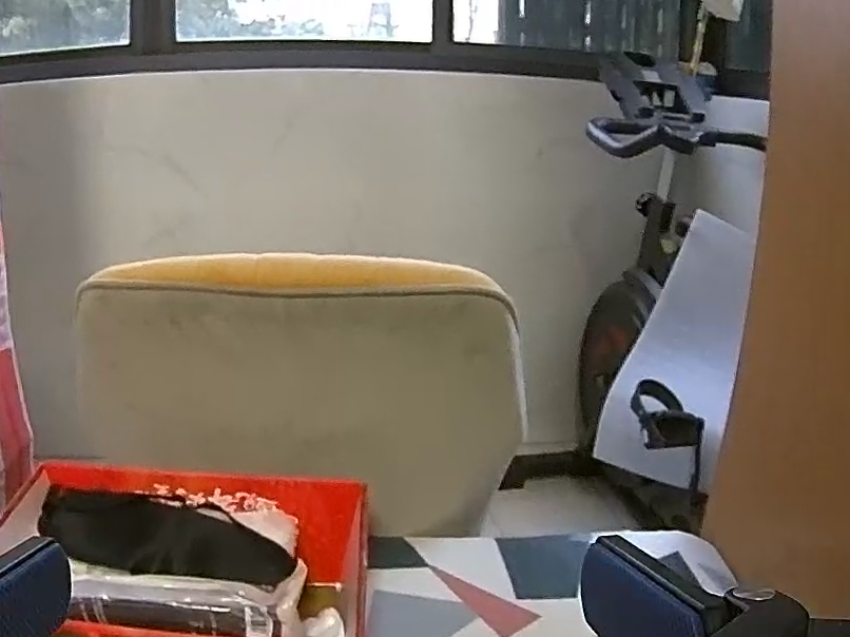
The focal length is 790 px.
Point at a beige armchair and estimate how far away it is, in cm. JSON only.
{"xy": [301, 389], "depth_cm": 72.7}
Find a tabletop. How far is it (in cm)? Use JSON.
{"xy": [468, 632], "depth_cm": 68.9}
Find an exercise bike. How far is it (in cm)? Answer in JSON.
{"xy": [653, 213], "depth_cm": 157.1}
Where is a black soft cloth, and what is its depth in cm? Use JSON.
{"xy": [165, 539], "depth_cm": 64.1}
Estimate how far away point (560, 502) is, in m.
1.86
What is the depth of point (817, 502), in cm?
63.7
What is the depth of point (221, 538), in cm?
65.2
